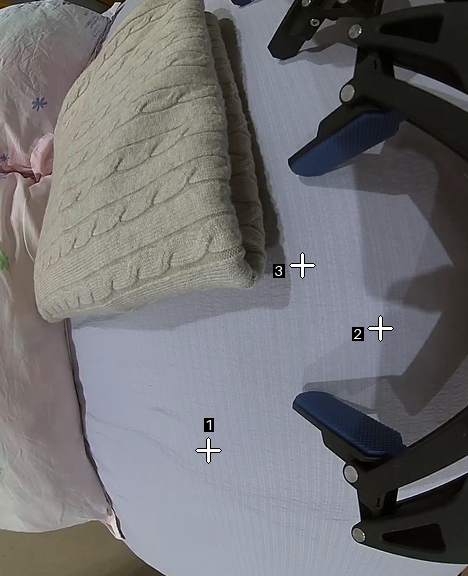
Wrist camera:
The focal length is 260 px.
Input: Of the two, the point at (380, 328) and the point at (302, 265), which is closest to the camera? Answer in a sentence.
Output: It looks like the point at (380, 328) is nearer.
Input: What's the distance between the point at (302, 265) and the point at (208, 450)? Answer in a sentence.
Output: I'd say 15.9 cm.
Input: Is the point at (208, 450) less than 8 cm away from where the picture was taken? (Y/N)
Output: N
